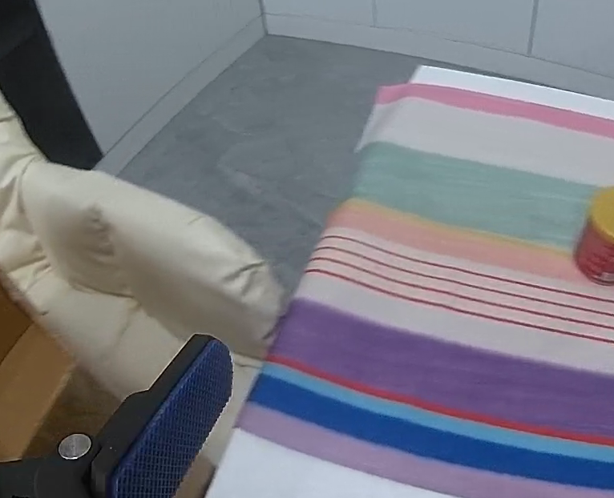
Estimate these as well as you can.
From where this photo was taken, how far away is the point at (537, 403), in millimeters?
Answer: 299 mm
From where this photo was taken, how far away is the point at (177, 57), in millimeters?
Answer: 1297 mm
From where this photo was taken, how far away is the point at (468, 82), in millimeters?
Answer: 522 mm
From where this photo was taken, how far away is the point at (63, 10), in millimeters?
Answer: 923 mm
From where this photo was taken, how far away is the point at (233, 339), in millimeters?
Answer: 399 mm
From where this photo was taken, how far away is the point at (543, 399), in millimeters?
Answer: 300 mm
